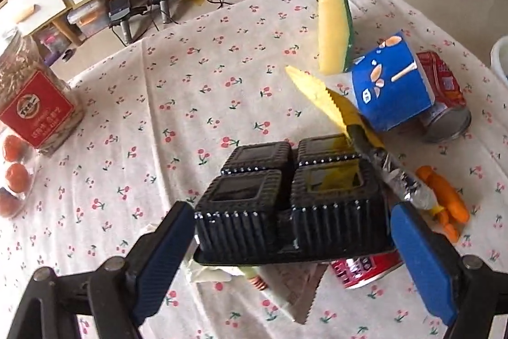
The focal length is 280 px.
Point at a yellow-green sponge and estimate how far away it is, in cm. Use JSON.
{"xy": [335, 18], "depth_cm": 26.3}
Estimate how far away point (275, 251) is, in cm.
13.6
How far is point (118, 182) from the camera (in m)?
0.242
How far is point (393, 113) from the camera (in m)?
0.230
